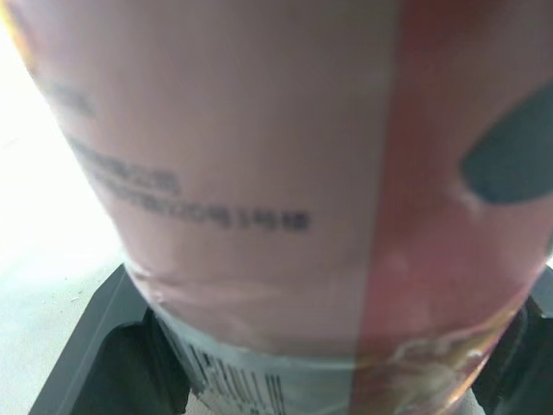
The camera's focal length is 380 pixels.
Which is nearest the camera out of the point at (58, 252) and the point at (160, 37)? the point at (160, 37)
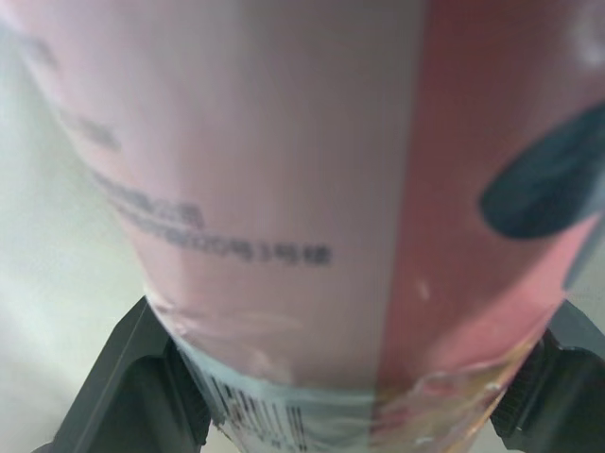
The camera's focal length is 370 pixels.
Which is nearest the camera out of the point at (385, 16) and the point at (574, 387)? the point at (385, 16)
